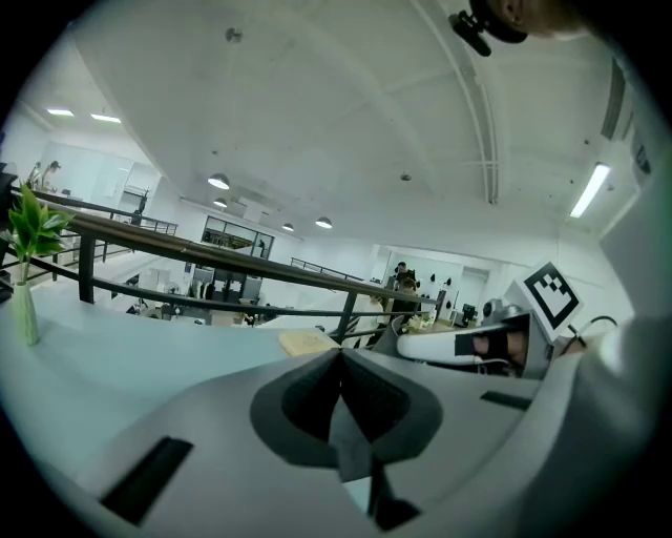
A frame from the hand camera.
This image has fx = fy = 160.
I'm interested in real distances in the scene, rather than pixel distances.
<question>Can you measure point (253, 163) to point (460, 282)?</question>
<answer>It's about 727.0 centimeters.</answer>
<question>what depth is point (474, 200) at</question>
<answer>Point (474, 200) sits about 270.9 centimeters away.</answer>
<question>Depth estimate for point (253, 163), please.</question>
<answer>Point (253, 163) sits about 368.2 centimeters away.</answer>
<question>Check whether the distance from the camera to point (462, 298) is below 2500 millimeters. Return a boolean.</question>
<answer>false</answer>
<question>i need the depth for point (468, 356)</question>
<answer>Around 9.5 centimeters.</answer>
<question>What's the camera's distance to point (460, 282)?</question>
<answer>Close to 439.9 centimeters.</answer>
